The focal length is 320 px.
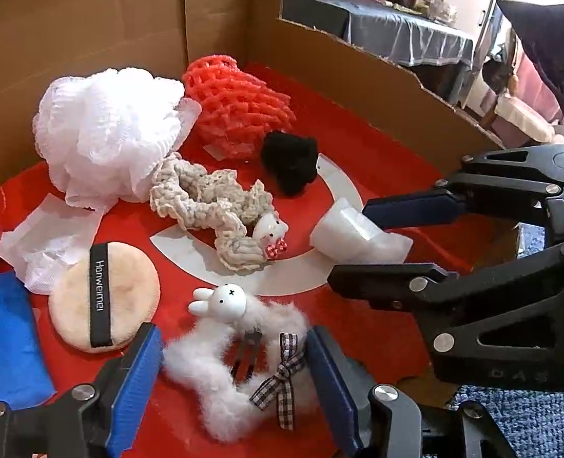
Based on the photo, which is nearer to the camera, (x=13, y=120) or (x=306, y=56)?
(x=13, y=120)

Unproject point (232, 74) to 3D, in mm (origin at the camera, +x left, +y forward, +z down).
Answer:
(28, 180, -97)

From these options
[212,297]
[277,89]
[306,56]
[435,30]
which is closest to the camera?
[212,297]

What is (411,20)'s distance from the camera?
2.878 ft

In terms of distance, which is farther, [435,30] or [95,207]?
[435,30]

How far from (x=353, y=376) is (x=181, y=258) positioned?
0.327 feet

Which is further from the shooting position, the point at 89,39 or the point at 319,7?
the point at 319,7

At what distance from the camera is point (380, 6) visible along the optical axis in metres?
0.954

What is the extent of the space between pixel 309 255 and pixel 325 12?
82.3cm

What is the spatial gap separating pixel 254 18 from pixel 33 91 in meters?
0.189

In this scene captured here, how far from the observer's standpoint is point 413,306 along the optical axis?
0.108m

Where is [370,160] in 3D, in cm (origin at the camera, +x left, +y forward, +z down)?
(-6.4, 21.9, -4.9)

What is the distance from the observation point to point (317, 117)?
0.239 m

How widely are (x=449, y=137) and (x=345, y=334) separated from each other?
137mm

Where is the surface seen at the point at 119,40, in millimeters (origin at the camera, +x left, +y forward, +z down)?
(106, 171, -135)

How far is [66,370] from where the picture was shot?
10.2 cm

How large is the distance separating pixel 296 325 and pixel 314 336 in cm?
1.5

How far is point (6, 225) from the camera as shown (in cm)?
14.0

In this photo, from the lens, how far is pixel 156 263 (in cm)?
14.4

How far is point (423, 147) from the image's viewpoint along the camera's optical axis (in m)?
0.195

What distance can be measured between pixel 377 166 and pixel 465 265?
9.1 centimetres

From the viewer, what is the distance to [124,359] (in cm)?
8.4

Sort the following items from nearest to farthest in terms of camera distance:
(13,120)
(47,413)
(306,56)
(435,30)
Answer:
(47,413) → (13,120) → (306,56) → (435,30)
